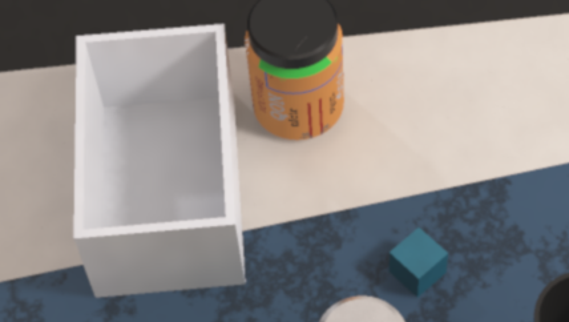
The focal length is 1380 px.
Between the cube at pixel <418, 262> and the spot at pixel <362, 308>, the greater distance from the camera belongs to the cube at pixel <418, 262>.
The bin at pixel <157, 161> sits 100.6 cm from the camera.
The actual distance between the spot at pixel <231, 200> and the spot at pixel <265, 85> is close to 10.7 cm.
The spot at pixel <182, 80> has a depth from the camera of 101.3 cm.
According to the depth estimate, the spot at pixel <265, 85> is 96.2 cm from the camera.
